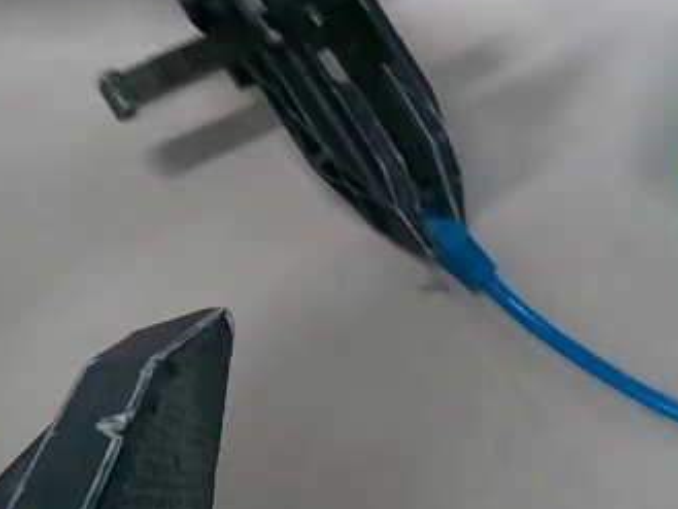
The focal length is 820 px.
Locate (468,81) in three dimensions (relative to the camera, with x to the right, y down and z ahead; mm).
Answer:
(45, -60, 278)

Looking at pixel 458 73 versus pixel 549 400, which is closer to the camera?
pixel 549 400

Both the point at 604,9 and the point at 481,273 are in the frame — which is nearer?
the point at 481,273

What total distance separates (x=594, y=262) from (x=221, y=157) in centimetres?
11.5

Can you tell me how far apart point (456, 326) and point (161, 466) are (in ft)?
0.491

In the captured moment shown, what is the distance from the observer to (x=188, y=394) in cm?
8.5

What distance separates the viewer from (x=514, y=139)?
10.31 inches

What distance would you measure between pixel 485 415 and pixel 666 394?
50 mm

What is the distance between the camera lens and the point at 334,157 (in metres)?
0.228

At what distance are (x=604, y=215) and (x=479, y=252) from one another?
0.048 meters

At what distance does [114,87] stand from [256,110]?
0.165 ft

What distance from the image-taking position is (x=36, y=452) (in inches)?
2.69

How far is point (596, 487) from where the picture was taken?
0.194 meters

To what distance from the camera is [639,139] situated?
10.42 inches

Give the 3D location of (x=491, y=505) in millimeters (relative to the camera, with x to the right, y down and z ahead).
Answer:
(36, 59, 189)

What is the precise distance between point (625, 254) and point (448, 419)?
7.8 cm

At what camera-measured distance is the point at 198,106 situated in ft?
0.849

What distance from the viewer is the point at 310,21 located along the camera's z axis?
21.5cm

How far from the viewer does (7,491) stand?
6.5cm

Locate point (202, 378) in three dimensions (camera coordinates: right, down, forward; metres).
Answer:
(-0.015, 0.013, 0.090)
